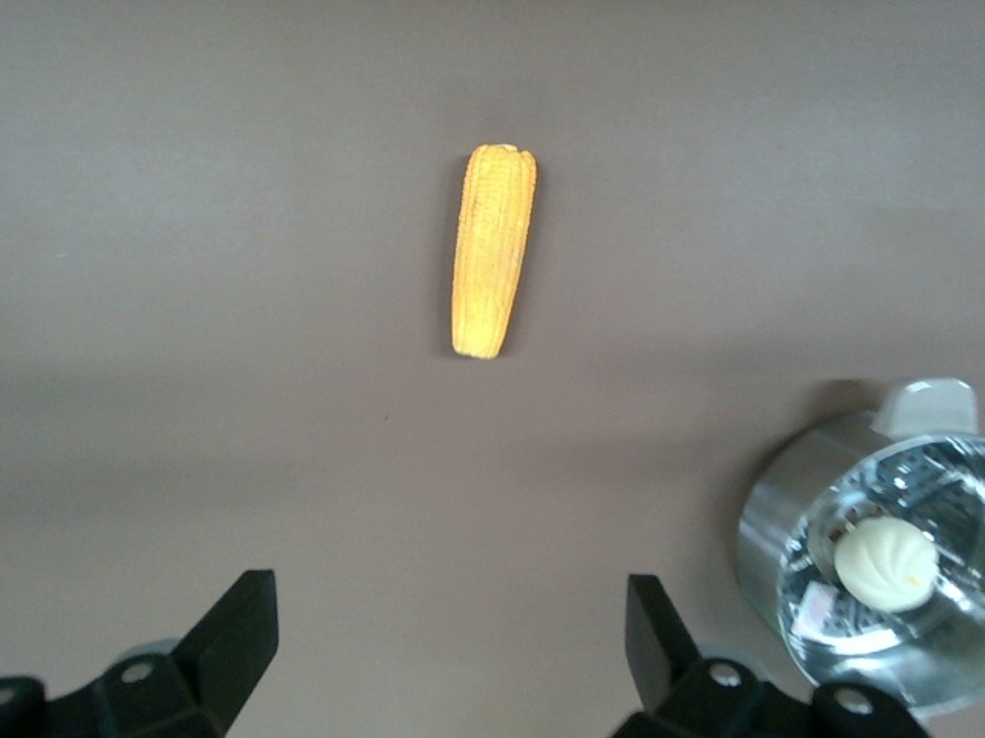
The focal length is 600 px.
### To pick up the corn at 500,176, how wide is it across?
Around 1.9 inches, I'd say.

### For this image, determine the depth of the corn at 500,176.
About 16.3 inches.

